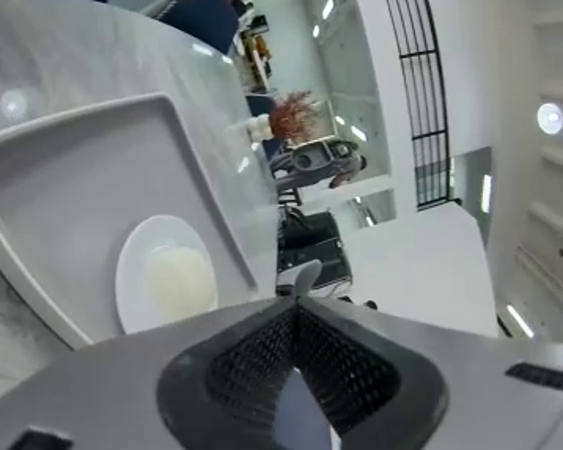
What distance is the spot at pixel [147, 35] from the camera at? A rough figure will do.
25 cm or so.
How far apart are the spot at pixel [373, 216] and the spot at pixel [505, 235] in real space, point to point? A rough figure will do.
I'd say 331 cm.
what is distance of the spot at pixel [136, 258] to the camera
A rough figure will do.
20 cm from the camera.
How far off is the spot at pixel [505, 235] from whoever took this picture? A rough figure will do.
It's about 438 cm away.
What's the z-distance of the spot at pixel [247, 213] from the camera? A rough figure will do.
It's 58 cm away.
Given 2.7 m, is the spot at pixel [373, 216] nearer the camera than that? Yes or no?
no
